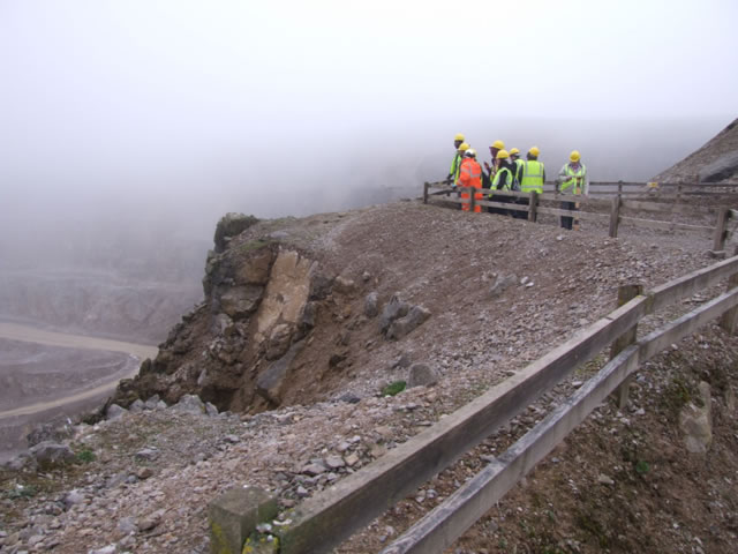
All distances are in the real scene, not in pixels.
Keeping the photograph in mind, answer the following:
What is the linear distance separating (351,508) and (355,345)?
10.2m

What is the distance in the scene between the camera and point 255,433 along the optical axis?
747cm

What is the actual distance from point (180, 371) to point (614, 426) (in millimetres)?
15474

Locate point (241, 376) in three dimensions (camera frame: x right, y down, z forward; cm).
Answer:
(-389, 304, 1650)

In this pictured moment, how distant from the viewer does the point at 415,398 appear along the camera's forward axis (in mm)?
5812

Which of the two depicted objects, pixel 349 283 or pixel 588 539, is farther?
pixel 349 283

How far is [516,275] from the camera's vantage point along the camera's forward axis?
11.2 m

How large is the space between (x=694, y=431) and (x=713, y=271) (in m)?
2.02

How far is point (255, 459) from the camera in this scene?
5.33 m

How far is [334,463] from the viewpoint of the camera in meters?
4.65

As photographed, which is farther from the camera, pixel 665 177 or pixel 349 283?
pixel 665 177

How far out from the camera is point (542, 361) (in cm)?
383

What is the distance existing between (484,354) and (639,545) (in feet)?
13.9

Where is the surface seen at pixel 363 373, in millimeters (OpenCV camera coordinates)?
(-97, 1809, 10156)

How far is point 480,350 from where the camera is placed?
28.3 feet

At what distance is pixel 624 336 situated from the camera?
16.9 feet

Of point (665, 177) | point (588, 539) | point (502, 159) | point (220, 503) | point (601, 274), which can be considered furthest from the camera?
point (665, 177)

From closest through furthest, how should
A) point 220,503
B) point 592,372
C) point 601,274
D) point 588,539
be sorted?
point 220,503 < point 588,539 < point 592,372 < point 601,274

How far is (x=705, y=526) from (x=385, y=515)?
278 cm

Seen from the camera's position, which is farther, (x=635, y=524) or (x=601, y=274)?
(x=601, y=274)

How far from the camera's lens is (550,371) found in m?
3.79

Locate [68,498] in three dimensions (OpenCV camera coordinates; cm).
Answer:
(-352, 259, 634)

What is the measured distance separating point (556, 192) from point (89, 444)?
12305 mm
